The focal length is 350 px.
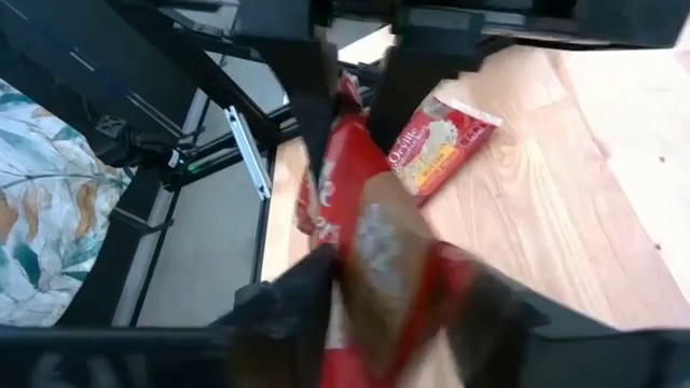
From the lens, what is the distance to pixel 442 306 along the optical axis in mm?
94

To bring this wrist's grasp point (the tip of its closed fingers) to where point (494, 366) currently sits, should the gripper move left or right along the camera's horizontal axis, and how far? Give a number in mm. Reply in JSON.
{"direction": "right", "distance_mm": 19}

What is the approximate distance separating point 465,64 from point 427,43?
13 mm

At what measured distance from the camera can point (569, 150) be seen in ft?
1.14

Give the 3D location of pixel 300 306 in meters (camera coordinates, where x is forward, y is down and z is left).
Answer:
(0.066, 0.021, 0.009)

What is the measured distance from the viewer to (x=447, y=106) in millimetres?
447

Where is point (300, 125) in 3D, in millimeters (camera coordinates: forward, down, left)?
(125, -25, 16)

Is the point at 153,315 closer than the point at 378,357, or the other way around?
the point at 378,357

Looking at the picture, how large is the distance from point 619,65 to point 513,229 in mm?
214

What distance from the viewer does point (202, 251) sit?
1955mm

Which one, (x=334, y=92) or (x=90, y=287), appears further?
(x=90, y=287)

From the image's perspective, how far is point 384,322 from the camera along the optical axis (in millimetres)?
89

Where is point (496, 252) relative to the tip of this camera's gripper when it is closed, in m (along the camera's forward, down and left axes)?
(0.226, 0.035, -0.134)

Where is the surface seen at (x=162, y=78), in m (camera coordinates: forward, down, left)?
(2.820, -0.962, 1.493)

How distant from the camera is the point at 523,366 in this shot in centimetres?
6.0

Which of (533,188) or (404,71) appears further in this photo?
(533,188)

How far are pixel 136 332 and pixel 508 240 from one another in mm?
349

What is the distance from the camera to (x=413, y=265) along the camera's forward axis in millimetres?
90

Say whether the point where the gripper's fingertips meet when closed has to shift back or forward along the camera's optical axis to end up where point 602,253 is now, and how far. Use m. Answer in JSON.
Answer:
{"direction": "forward", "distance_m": 0.182}

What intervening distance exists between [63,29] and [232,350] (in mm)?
3022

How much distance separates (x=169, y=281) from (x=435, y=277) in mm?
2192

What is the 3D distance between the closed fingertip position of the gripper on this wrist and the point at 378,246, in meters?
0.02

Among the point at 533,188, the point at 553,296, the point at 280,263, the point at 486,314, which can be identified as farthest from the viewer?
the point at 280,263

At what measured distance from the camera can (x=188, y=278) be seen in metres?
1.90

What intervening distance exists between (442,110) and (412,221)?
384 mm

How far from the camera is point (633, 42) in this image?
94 mm

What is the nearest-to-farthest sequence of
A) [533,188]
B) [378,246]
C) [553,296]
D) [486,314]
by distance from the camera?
1. [486,314]
2. [378,246]
3. [553,296]
4. [533,188]
